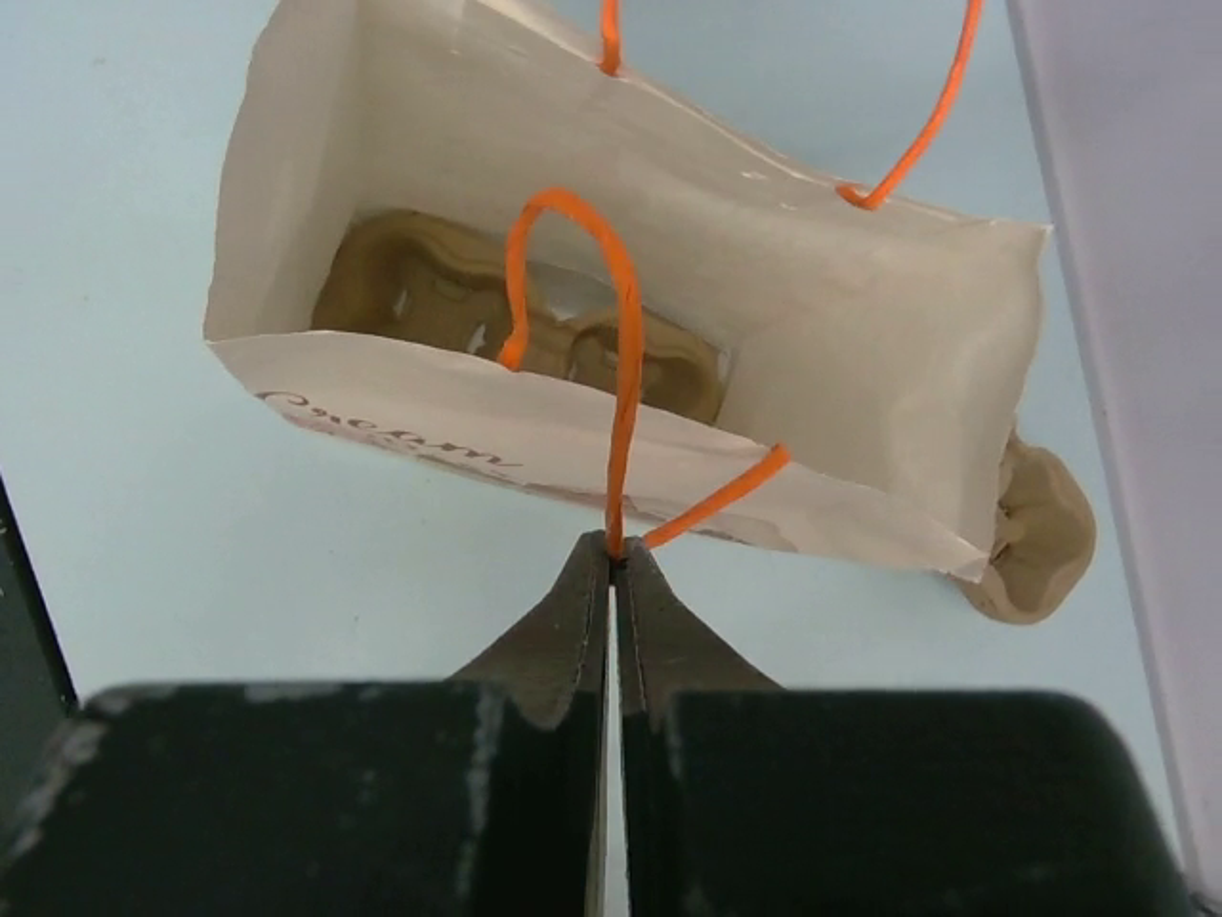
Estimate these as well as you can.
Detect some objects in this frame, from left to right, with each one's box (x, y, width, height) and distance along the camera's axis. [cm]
- brown molded pulp object: [311, 210, 413, 214], 38.7 cm
- brown molded pulp object: [957, 436, 139, 189], 51.7 cm

